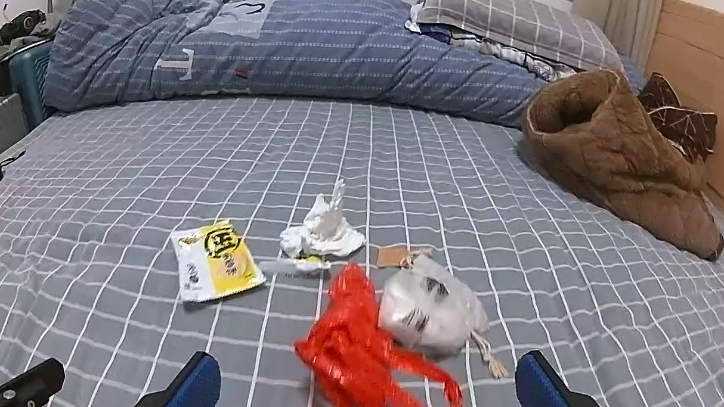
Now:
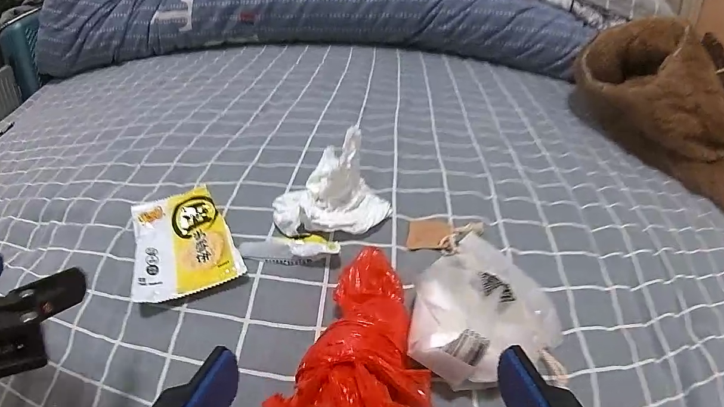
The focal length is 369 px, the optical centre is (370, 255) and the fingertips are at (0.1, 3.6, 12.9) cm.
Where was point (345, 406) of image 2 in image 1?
[336, 358]
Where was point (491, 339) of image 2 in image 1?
[431, 317]
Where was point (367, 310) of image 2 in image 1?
[350, 302]
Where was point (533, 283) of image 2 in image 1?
[467, 288]
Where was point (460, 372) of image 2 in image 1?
[411, 337]
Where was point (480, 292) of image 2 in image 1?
[426, 290]
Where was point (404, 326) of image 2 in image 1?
[375, 310]
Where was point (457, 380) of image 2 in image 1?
[410, 342]
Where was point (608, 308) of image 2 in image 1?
[528, 307]
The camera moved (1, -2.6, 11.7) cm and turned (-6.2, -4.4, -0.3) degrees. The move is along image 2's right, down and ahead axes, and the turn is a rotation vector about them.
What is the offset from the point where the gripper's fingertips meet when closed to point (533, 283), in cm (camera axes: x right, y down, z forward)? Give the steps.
Match in image 1: (467, 288)
Lens distortion: too large to triangulate
Depth ≈ 22.5 cm
Right of the camera ≈ 10.7 cm
Down from the camera ≈ 1.8 cm
Offset = (right, down, depth) − fingertips = (10.7, 1.8, 22.5) − (0.1, 3.6, 12.9) = (10.6, -1.8, 9.6) cm
Between the fingers? no
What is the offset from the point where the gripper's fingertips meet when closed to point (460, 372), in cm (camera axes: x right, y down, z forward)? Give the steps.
Match in image 1: (411, 337)
Lens distortion: small
Without the rotation = (411, 337) rotated by (6.2, 4.4, 0.3) degrees = (439, 297)
Parallax in y = 297 − 372 = -75 px
Pixels from centre = 297 − 255 = 42 px
Depth = (focal length × move down − pixels from centre × move ahead) / parallax = (369 × (-2.6) − 42 × 11.7) / (-75) = (-959.4 − 491.4) / (-75) = -1450.8 / (-75) = 19.3 cm
Right of the camera ≈ 5.0 cm
Down from the camera ≈ 6.5 cm
Offset = (right, down, depth) − fingertips = (5.0, 6.5, 19.3) − (0.1, 3.6, 12.9) = (4.9, 2.9, 6.4) cm
Between the fingers? no
